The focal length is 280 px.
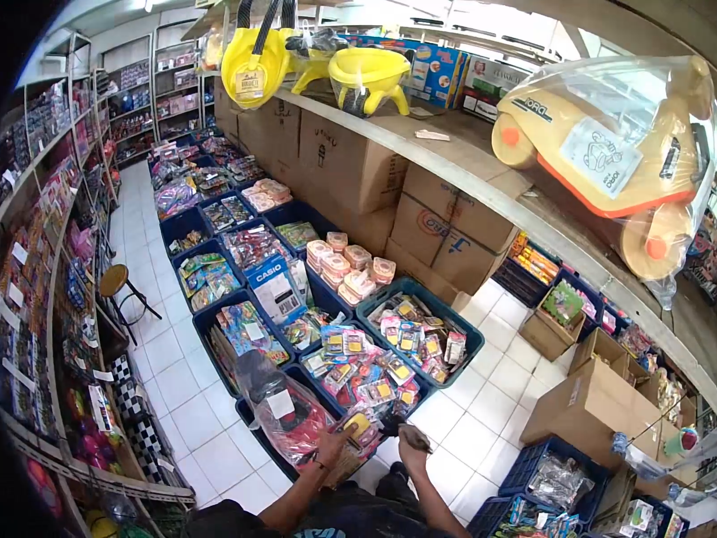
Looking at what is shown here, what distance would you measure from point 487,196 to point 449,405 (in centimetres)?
161.9

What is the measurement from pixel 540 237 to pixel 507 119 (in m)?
0.342

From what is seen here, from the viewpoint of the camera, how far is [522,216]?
1.155 feet

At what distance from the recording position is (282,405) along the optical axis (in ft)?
2.720

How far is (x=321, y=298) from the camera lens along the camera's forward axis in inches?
75.39

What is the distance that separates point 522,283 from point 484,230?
1.403m

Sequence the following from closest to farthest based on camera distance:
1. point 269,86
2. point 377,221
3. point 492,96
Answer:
point 269,86 < point 492,96 < point 377,221

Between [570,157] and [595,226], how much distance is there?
0.152 meters

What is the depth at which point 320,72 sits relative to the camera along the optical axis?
763 millimetres

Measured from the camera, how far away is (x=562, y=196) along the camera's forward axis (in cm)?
46.5

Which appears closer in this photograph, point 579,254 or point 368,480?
point 579,254

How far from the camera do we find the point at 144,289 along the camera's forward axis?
2154 mm

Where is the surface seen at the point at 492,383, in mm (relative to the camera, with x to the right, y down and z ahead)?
(950, 845, 1699)

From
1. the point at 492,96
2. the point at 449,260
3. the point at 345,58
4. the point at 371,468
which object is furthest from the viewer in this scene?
the point at 449,260

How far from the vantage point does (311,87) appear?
851 mm

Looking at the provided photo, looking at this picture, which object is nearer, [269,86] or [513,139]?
[513,139]

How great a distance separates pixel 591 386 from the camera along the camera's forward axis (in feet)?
3.164

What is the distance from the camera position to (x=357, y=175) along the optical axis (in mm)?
1621

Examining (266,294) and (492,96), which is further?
(266,294)

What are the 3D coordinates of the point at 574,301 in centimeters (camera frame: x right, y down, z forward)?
(191.0, 29.9, 189.4)

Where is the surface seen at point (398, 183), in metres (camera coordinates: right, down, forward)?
(0.247, -0.548, 1.694)

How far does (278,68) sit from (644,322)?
99.3cm

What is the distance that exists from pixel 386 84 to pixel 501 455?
79.61 inches
